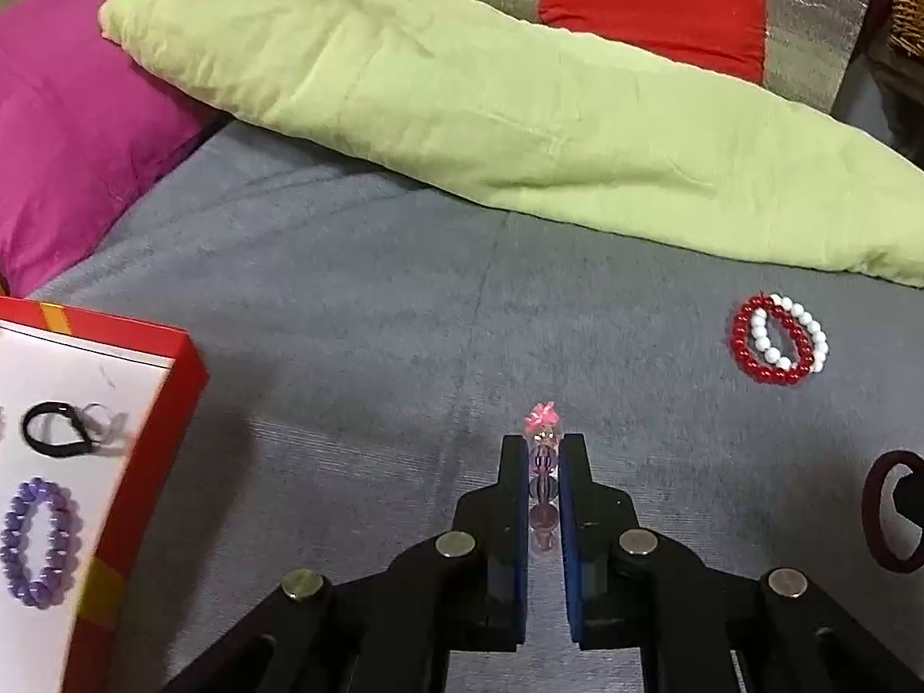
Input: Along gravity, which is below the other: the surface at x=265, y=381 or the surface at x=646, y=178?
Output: the surface at x=265, y=381
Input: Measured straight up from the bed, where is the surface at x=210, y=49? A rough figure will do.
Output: about 12 cm
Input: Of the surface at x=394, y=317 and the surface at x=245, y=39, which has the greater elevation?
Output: the surface at x=245, y=39
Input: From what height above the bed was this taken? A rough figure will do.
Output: about 18 cm
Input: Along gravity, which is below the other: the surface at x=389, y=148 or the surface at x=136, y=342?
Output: the surface at x=136, y=342
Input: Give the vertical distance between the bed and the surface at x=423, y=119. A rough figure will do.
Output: about 7 cm
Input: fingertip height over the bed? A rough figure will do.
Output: about 7 cm
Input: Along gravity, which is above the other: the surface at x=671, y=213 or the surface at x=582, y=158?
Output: the surface at x=582, y=158
